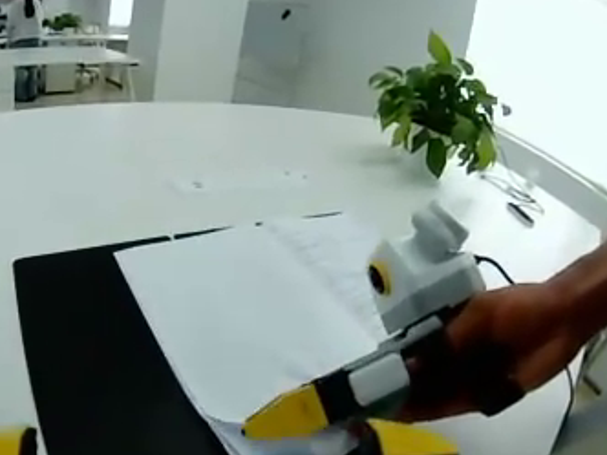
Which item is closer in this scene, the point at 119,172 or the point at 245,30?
the point at 119,172

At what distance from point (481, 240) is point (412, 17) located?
2.426 meters

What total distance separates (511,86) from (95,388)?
2.738 m

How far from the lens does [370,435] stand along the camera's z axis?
10.1 centimetres

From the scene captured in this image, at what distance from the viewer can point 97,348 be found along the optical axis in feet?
0.874

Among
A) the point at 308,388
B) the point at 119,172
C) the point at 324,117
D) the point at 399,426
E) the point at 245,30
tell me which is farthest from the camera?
the point at 245,30

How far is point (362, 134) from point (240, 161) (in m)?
0.693

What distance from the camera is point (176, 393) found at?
25.6cm

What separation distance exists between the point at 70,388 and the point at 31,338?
63mm

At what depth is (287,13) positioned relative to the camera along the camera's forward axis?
318.2 cm

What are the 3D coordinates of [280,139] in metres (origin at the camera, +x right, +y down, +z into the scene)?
(-0.052, -0.222, 0.964)

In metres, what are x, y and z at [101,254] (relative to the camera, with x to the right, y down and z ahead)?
(-0.214, 0.028, 0.371)

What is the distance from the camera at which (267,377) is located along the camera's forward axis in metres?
0.294

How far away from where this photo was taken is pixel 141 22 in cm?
255.9

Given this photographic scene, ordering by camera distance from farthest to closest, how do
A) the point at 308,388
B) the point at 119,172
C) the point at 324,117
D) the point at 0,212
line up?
the point at 324,117, the point at 119,172, the point at 0,212, the point at 308,388

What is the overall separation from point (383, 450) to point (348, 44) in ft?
10.671

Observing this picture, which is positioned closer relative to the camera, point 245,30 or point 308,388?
point 308,388

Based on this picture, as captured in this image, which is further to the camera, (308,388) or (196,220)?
(196,220)

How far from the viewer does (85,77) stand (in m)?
4.352

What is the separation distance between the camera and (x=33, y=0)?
116.46 inches

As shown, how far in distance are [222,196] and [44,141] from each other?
1.280 ft

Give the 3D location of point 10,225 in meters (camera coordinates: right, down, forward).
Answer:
(-0.345, -0.008, 0.362)

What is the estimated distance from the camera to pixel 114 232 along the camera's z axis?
1.358ft
